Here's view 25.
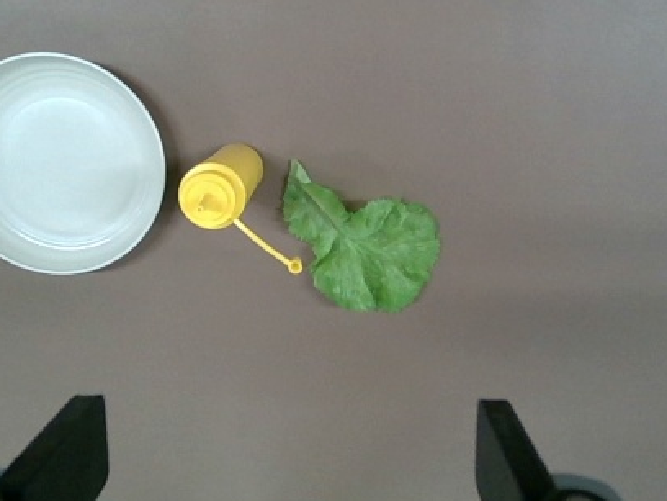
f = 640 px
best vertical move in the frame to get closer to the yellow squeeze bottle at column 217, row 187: up
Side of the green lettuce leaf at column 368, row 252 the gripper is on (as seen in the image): left
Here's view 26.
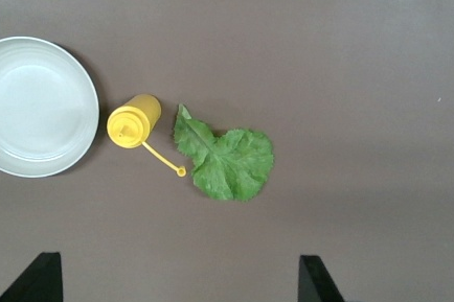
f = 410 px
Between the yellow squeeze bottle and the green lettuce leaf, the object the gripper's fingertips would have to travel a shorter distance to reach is the yellow squeeze bottle.
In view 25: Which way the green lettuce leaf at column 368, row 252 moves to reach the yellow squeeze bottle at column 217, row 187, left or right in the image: left.
